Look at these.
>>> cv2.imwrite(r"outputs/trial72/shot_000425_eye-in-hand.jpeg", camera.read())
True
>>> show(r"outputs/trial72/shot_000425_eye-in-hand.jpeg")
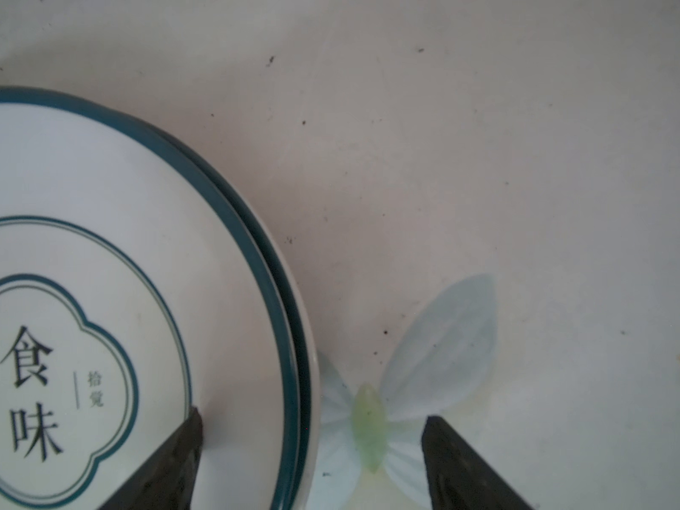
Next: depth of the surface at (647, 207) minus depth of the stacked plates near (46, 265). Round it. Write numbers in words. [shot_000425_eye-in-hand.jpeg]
Three centimetres
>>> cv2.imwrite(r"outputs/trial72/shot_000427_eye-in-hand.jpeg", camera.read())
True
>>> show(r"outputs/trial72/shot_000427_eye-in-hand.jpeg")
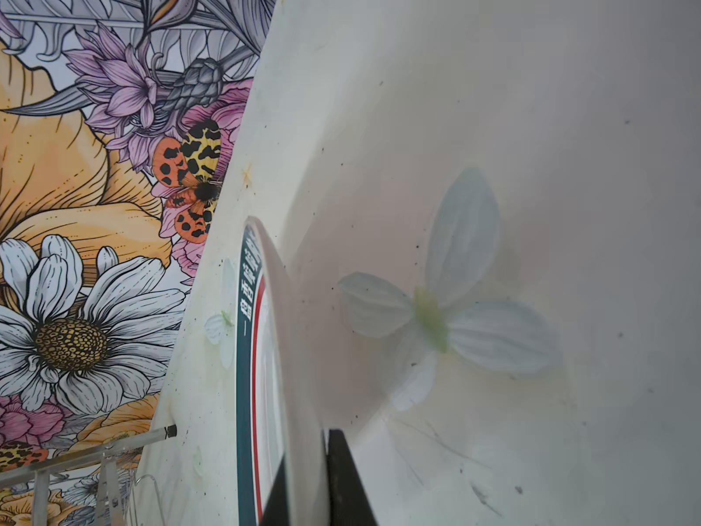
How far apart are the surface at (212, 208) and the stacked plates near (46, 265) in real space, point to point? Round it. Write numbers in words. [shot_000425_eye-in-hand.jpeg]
Seven centimetres
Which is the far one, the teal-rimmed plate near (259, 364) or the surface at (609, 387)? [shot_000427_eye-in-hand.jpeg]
The teal-rimmed plate near (259, 364)
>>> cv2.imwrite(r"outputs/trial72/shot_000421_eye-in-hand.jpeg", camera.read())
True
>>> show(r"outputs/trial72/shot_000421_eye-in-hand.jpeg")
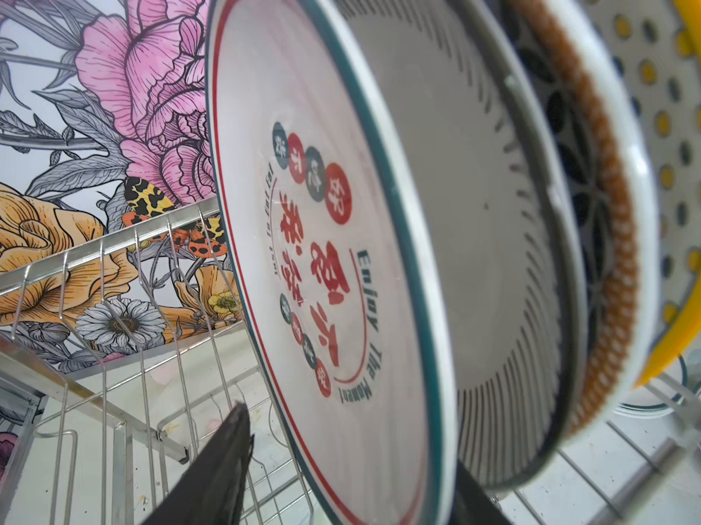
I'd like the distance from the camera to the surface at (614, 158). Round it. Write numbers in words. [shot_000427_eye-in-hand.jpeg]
Twelve centimetres
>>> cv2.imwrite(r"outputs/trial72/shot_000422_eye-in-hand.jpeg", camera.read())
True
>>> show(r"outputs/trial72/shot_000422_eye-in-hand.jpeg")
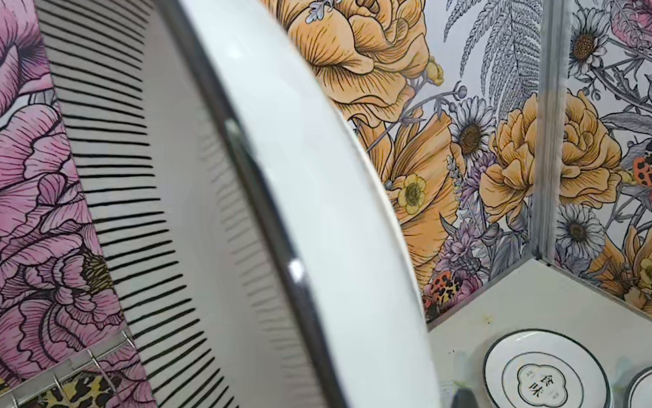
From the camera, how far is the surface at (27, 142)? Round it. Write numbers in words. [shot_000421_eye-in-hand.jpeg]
Twenty-seven centimetres
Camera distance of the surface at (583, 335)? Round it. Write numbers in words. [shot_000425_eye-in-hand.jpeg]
Eleven centimetres
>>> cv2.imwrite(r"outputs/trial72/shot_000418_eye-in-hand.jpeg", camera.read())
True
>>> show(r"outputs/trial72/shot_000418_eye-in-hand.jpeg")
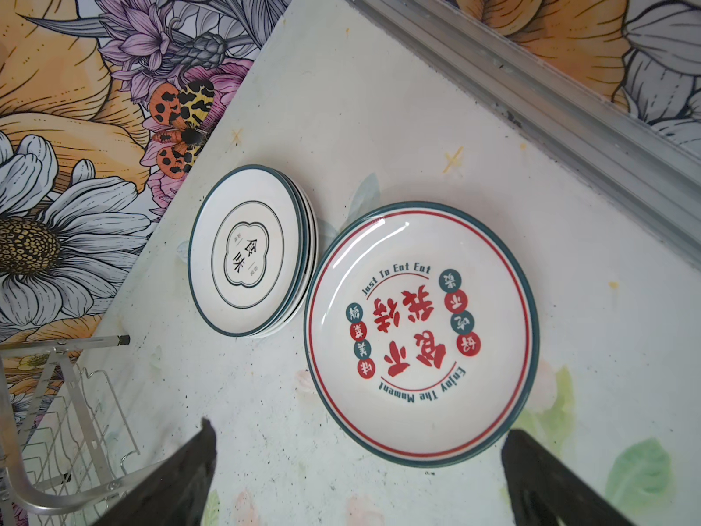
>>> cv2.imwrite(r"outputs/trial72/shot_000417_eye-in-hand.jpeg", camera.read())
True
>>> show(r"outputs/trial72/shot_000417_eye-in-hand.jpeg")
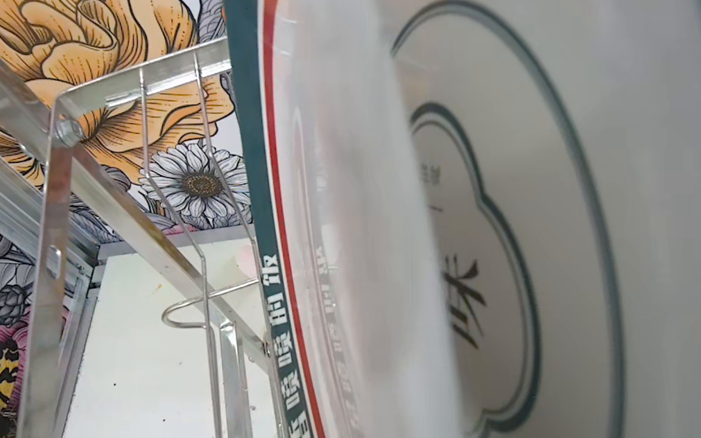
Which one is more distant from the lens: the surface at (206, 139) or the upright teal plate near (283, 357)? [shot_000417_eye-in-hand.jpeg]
The surface at (206, 139)
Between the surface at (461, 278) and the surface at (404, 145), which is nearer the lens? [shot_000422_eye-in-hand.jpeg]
The surface at (404, 145)
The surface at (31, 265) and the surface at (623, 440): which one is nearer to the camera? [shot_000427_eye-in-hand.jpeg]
The surface at (623, 440)
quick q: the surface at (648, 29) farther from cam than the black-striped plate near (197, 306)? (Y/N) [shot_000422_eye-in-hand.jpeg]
Y
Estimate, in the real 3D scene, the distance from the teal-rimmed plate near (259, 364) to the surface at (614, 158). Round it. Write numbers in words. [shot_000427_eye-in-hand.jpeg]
Eighteen centimetres
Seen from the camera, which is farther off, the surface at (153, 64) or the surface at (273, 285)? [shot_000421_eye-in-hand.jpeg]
The surface at (153, 64)
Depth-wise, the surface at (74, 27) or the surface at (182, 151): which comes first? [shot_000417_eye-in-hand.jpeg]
The surface at (74, 27)
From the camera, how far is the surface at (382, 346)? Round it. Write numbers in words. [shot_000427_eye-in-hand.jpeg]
Seventeen centimetres
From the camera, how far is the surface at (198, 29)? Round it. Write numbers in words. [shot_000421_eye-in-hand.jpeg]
Twenty-seven centimetres
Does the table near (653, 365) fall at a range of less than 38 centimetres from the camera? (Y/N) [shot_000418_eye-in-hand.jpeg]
Y
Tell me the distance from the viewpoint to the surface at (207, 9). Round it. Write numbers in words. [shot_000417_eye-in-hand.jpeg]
Thirty-seven centimetres
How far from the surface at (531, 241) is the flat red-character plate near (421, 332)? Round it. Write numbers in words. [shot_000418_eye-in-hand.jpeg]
Eleven centimetres
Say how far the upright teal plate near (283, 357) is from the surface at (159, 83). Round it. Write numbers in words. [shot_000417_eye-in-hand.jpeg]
Twelve centimetres
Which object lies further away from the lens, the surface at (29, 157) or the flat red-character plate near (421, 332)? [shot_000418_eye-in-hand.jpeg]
The surface at (29, 157)
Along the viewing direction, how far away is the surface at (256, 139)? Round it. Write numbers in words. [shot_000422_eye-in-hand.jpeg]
Seven centimetres
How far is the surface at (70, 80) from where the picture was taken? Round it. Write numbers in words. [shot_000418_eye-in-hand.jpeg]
Thirty-six centimetres
